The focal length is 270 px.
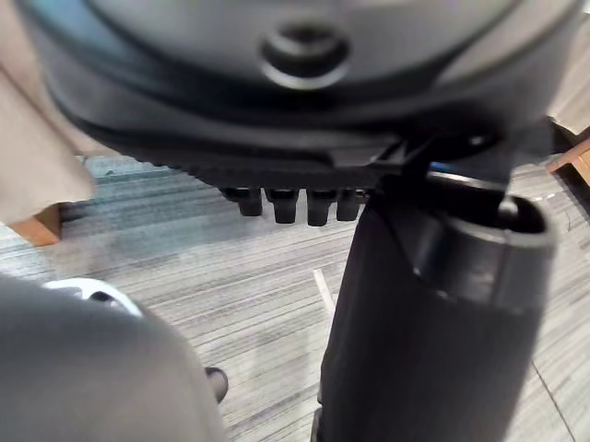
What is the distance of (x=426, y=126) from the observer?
51 millimetres

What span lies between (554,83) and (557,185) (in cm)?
152.3

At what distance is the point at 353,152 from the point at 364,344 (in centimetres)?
4.1

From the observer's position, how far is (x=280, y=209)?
13.4cm

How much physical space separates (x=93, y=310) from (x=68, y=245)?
59.5 centimetres

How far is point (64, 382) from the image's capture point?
0.224ft

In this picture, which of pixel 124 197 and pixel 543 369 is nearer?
pixel 124 197

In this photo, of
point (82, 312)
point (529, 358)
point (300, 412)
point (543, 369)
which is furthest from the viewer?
point (543, 369)

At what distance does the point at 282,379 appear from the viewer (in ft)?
1.91

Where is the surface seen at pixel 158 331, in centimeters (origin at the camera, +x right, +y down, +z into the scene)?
(-5.5, 3.4, 10.0)

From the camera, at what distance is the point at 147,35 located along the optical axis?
4.2 centimetres

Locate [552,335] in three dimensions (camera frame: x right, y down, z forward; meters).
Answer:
(0.754, 0.304, 0.839)

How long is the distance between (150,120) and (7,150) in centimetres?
34.5

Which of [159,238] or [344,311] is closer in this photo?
[344,311]

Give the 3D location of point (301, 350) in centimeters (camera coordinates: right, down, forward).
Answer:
(-1.3, 25.4, 61.3)

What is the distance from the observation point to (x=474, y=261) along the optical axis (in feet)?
0.15

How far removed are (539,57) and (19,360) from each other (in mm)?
118

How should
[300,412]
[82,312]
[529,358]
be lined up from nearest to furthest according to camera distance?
[529,358]
[82,312]
[300,412]

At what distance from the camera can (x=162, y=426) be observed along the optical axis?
0.07 m

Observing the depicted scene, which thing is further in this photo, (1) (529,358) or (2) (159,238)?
(2) (159,238)

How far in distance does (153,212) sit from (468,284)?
700 mm

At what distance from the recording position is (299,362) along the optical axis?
23.71 inches

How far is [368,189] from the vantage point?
72 millimetres
